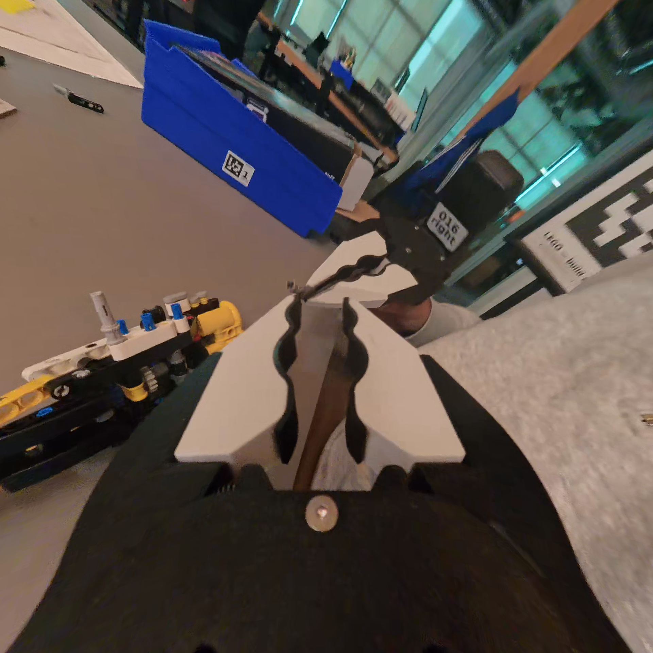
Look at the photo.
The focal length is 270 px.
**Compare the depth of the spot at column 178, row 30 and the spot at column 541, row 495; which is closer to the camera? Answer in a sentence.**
Of the two, the spot at column 178, row 30 and the spot at column 541, row 495, the one nearest the camera is the spot at column 541, row 495.

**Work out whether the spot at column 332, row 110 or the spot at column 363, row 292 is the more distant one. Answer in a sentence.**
Comparing the spot at column 332, row 110 with the spot at column 363, row 292, the object at greater depth is the spot at column 332, row 110.

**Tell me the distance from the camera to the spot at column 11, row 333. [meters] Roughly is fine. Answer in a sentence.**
The range from the camera to the spot at column 11, row 333 is 0.16 m.

